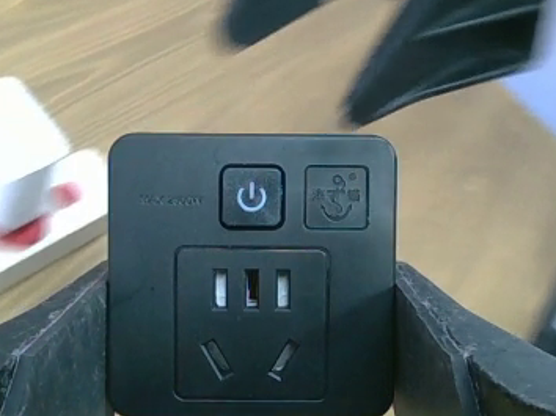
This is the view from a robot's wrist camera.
Along the viewing direction, how far away is the point at (417, 151)? 587mm
Along the viewing direction, how far away is the point at (526, 404)? 63mm
Along the viewing direction, how far away is the point at (192, 239)? 124mm
Along the viewing direction, how far away is the point at (248, 211)? 124mm
Along the viewing direction, how far away is the point at (464, 297)? 513mm
Along the viewing direction, how far away is the point at (109, 164)? 124mm
